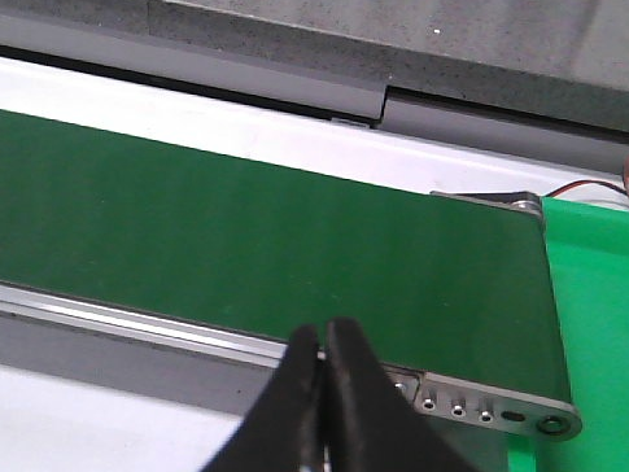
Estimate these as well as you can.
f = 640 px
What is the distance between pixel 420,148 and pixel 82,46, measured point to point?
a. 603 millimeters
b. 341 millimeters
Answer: b
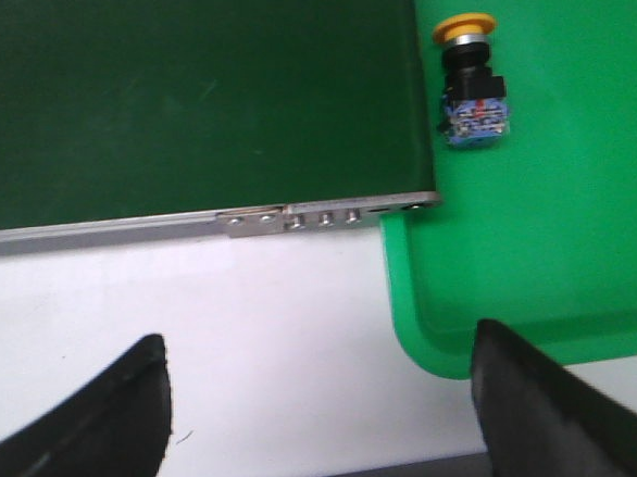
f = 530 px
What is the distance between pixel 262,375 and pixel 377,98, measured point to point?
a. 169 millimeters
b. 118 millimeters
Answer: a
